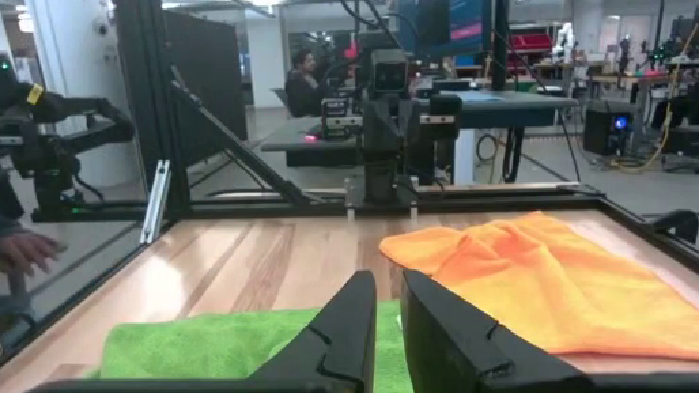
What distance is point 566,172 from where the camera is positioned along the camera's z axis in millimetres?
3895

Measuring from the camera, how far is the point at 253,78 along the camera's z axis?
4473mm

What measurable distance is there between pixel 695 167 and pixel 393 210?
15.448ft

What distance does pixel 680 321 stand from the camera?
1.385 feet

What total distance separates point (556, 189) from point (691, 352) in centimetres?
46.3

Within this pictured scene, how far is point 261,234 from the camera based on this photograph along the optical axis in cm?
69.7

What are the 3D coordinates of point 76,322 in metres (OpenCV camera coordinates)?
(-0.292, 0.135, 0.460)

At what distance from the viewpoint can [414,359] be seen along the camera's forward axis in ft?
0.302

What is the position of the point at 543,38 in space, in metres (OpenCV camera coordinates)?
(1.747, -1.422, 4.023)

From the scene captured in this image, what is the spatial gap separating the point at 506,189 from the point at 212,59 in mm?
2488

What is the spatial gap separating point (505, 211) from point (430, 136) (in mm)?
239

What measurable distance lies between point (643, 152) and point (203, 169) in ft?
16.273

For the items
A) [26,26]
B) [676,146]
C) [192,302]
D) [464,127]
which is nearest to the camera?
[192,302]

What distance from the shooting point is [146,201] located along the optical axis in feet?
2.708

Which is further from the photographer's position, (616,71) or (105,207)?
(616,71)

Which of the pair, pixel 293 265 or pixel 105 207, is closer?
pixel 293 265

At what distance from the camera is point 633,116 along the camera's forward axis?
4.598m

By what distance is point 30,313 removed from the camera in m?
0.467

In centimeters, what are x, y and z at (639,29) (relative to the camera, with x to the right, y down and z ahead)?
(291.4, -167.9, 447.7)

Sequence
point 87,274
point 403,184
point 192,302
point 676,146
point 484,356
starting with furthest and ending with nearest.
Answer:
point 676,146 > point 403,184 > point 87,274 > point 192,302 > point 484,356

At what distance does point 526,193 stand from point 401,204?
9.34 inches

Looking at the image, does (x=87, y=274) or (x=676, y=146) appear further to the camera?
(x=676, y=146)

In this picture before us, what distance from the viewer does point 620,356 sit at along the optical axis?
377 mm
